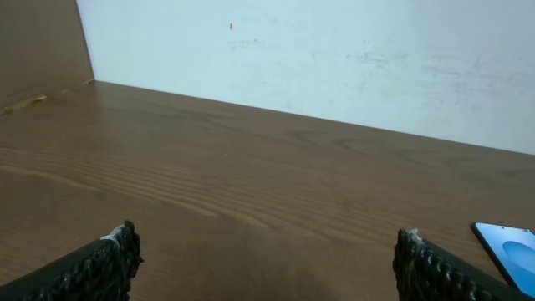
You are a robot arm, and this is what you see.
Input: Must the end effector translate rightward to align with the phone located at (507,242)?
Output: Yep
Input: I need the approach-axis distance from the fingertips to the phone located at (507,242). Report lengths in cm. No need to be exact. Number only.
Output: 18
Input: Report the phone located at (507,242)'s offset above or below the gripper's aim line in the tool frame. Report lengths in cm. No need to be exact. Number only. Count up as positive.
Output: -17
